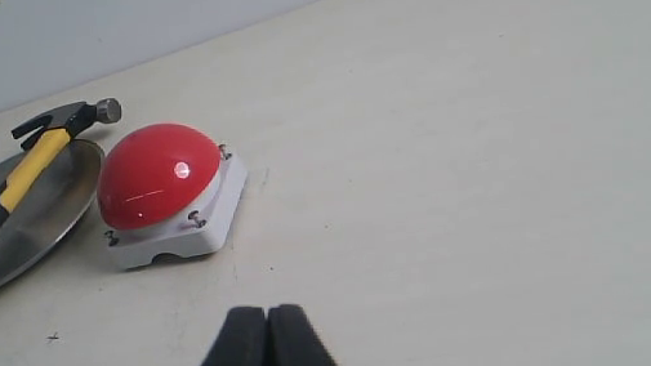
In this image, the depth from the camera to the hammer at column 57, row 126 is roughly 22.8 in.
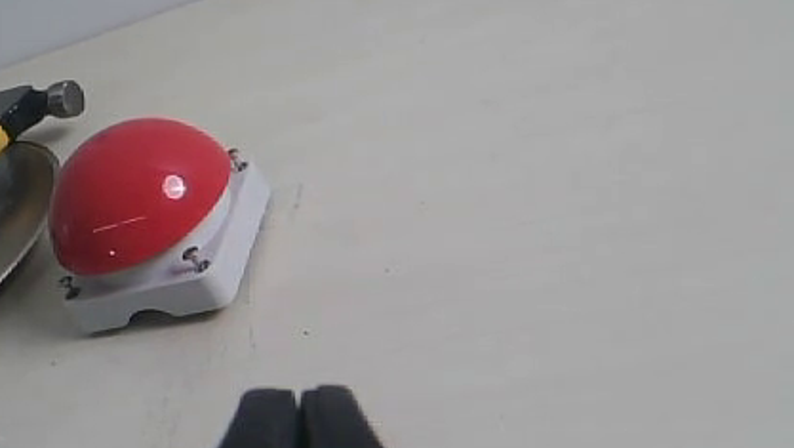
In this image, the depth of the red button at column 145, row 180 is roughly 16.2 in.
